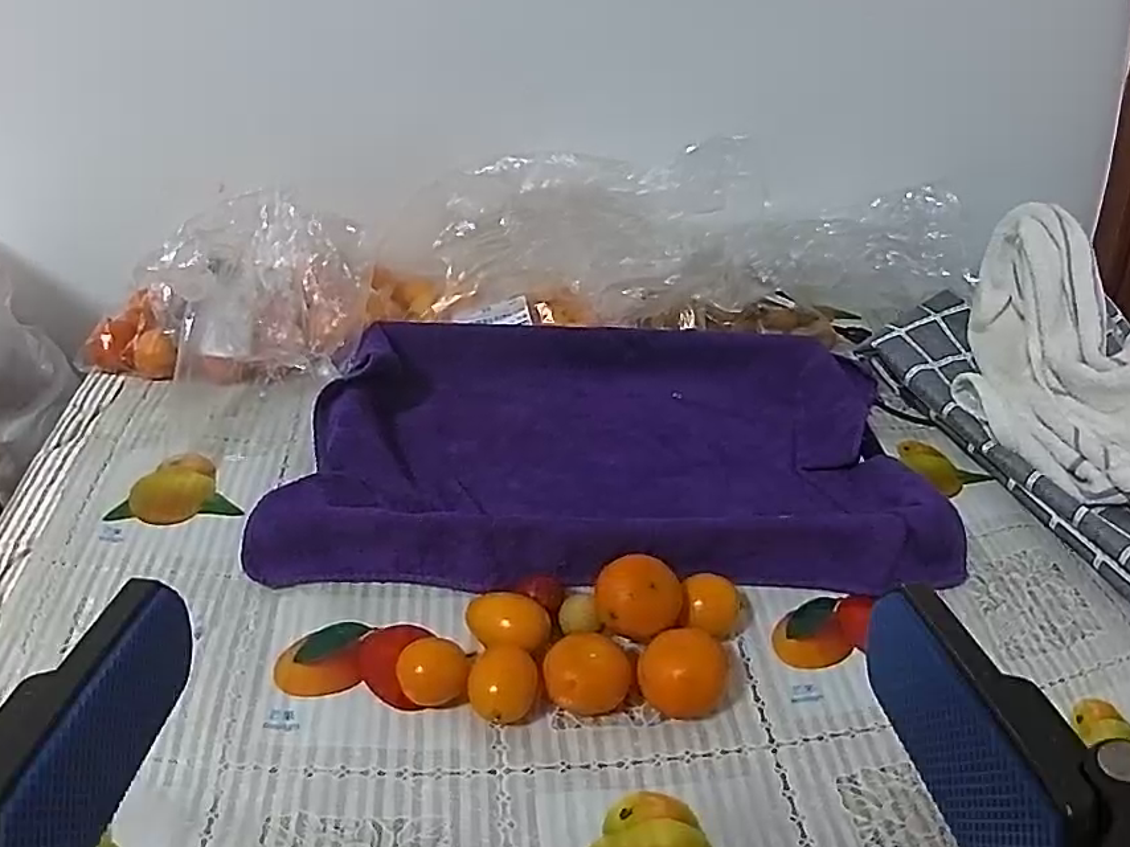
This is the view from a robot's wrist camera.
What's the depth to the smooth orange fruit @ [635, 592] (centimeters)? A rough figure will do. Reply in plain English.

The smooth orange fruit @ [635, 592] is at a depth of 36 centimeters.

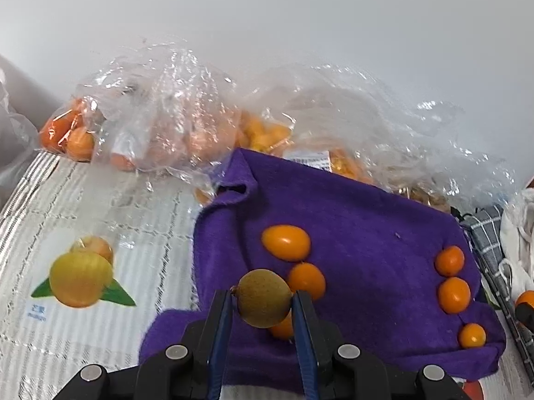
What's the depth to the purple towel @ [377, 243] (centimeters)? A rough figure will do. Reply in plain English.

The purple towel @ [377, 243] is at a depth of 31 centimeters.

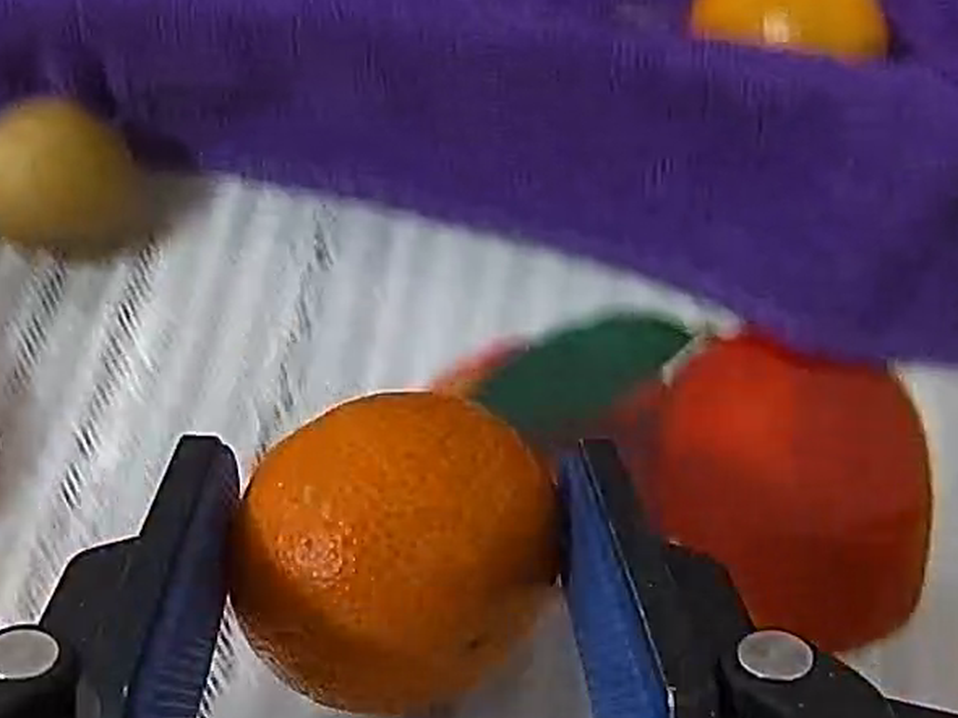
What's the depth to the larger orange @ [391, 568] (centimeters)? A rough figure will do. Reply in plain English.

The larger orange @ [391, 568] is at a depth of 10 centimeters.

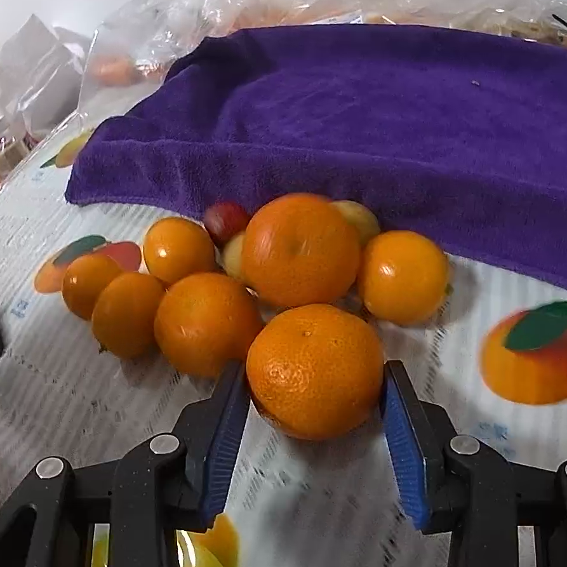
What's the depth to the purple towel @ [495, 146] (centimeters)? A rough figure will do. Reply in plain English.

The purple towel @ [495, 146] is at a depth of 20 centimeters.

